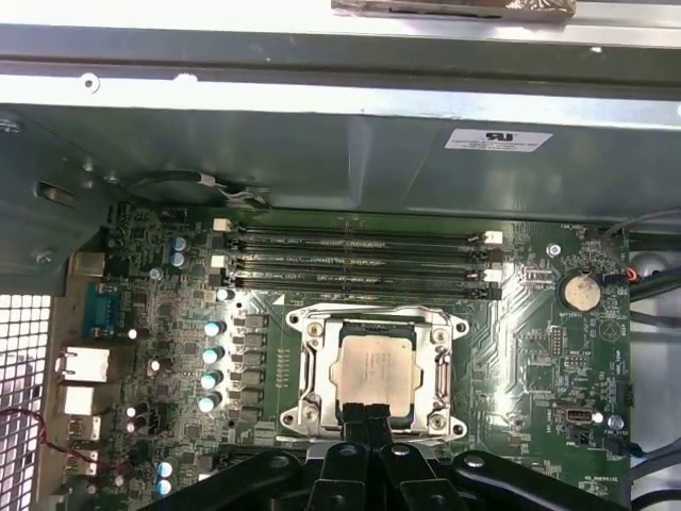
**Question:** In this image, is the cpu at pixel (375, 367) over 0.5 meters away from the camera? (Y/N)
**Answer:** N

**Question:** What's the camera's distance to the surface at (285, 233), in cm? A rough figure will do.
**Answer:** Depth: 24 centimeters.

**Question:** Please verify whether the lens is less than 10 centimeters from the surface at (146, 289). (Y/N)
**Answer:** N

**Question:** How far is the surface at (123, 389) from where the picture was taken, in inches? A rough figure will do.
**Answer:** It's 9 inches away.

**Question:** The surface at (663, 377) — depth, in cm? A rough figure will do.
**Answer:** Roughly 25 centimeters from the viewpoint.

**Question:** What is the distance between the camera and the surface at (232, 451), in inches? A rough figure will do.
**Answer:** 9 inches or so.

